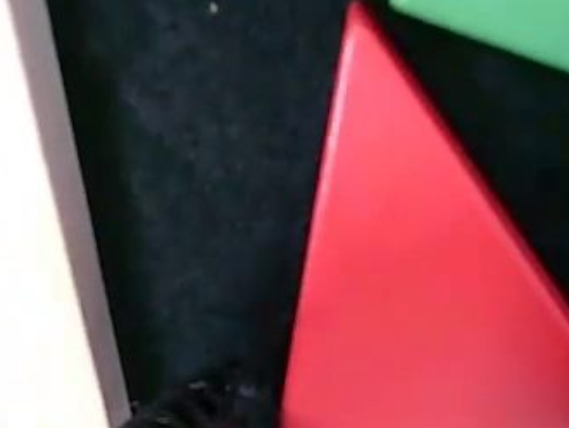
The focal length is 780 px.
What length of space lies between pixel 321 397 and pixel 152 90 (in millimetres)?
48

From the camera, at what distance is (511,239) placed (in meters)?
0.094

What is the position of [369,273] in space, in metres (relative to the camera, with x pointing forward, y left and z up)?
(0.097, -0.011, -0.007)

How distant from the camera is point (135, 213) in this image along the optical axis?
0.101 meters

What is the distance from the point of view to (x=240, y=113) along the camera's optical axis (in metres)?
0.092

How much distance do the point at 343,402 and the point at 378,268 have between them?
2.4 centimetres

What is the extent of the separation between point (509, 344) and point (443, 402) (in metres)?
0.013

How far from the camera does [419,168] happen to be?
0.090 m

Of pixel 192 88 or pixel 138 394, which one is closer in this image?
pixel 192 88

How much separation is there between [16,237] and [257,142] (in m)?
0.035

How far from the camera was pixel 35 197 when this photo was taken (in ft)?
0.325

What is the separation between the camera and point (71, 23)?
89mm

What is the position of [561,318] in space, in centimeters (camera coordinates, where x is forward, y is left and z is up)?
(9.8, -3.6, -1.3)

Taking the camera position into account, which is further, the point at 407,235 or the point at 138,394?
the point at 138,394

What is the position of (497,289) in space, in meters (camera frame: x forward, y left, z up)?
(0.097, -0.027, -0.009)

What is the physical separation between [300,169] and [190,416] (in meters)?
0.037

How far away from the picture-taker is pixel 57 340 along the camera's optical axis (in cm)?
11.1

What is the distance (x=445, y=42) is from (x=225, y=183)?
3.1 cm

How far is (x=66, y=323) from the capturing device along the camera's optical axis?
4.30 inches

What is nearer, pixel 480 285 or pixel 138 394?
pixel 480 285

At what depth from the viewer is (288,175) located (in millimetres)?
97
